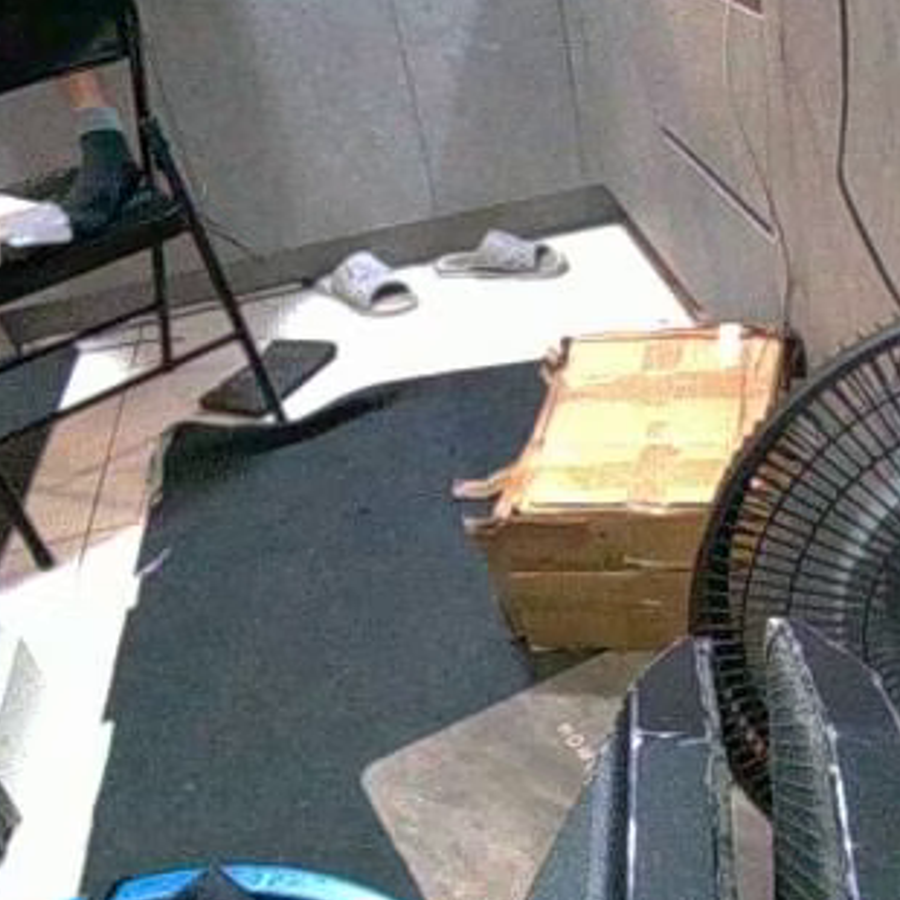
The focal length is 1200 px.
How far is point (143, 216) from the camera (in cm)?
161.5
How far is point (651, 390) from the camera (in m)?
1.348
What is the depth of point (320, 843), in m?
1.153
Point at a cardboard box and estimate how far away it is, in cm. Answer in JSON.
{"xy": [590, 538], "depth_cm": 120.7}
